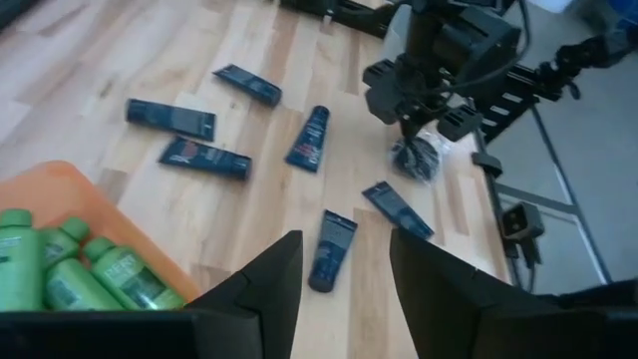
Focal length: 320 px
Q: Which way do you shift the gripper sideways to narrow the gap between it and the green bottle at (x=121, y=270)? Return JSON.
A: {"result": "left"}
Q: is the gripper right of the cap at (x=101, y=244)? Return JSON.
A: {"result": true}
Q: Can you tell me whether the gripper should move up or down in the image to get away from the green bottle? Return JSON.
A: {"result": "up"}
